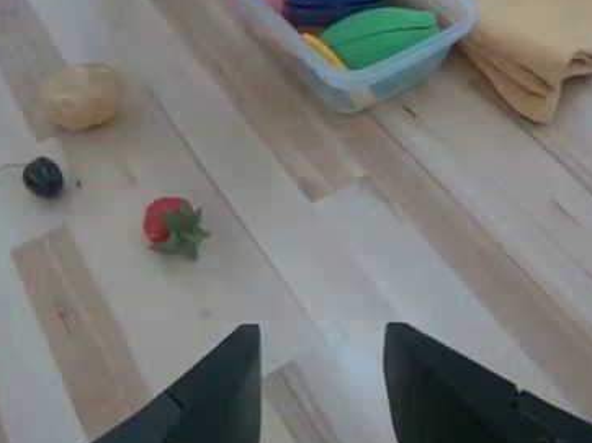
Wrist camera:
> To switch this shot from landscape to portrait, suppose you rotate it a quarter turn to the right, clockwise. Would the small dark berry at pixel (44, 177) then sit below or above the strawberry at pixel (175, 232)?
above
> Rotate this picture by 180°. Which side is the strawberry at pixel (175, 232) on relative to the small dark berry at pixel (44, 177), left or right?
left
